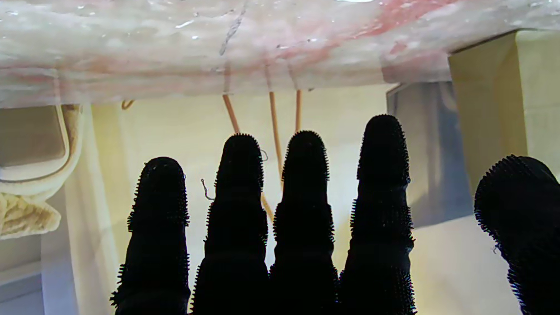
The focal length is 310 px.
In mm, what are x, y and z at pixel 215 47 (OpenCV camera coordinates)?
(-62, -108, 299)

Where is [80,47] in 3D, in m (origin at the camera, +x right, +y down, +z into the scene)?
(-0.164, -0.091, 0.257)

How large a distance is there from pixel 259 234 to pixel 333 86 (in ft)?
1.834

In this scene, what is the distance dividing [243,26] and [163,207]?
0.199 metres

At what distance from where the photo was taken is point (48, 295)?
1.477 feet

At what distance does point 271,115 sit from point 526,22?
442 millimetres

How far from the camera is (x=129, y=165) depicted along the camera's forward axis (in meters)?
0.538

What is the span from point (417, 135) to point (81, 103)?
2.395 ft

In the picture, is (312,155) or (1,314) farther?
(1,314)

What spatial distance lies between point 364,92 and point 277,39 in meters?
0.469

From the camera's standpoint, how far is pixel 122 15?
21.2cm

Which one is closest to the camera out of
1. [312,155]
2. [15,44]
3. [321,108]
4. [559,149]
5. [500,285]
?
[312,155]

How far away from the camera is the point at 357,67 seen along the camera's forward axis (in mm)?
478

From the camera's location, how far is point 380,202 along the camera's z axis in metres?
0.097

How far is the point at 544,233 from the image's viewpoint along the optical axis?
0.063 m

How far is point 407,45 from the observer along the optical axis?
0.386 metres

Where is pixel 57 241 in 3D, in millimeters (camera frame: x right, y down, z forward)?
(-327, 123, 471)

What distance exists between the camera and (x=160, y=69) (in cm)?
35.2

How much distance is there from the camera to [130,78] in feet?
1.205

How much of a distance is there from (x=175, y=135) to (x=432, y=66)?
0.496 meters

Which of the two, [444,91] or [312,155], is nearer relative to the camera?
[312,155]

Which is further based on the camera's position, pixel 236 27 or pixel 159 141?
pixel 159 141

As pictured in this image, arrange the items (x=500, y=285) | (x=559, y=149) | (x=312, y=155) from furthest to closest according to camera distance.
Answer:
(x=500, y=285) > (x=559, y=149) > (x=312, y=155)
